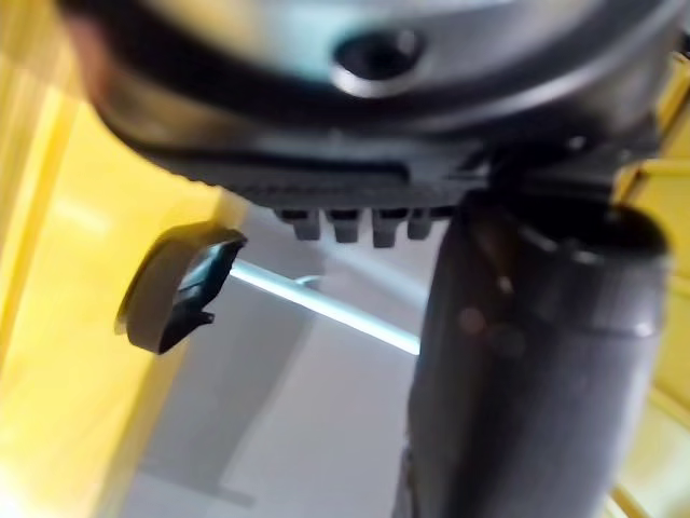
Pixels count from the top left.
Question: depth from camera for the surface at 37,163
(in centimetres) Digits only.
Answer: 14.5

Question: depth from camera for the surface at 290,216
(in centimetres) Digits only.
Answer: 9.5

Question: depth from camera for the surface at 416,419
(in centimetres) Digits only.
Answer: 7.0

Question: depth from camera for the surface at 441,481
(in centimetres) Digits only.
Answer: 6.2

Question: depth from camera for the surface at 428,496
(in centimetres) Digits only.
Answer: 6.8

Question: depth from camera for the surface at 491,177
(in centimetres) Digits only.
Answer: 5.6

